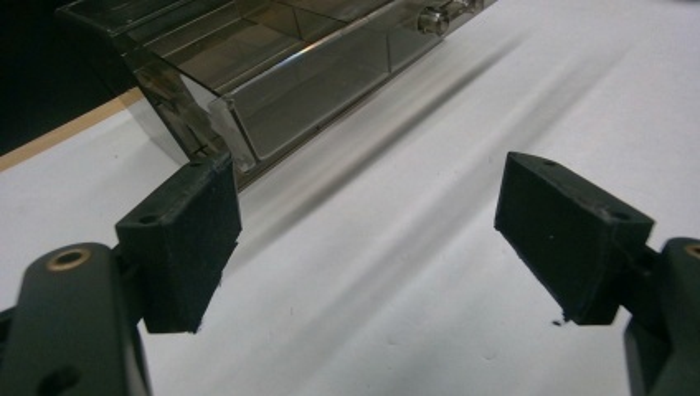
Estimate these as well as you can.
the surface at <575, 146> vs the surface at <156, 378>, which is further away Answer: The surface at <575, 146> is farther.
What margin of depth does the surface at <35, 167> have over the surface at <430, 259> in m? Answer: The surface at <35, 167> sits 0.137 meters further back.
The surface at <174, 127> — depth in m? Answer: Somewhere near 0.179 meters.
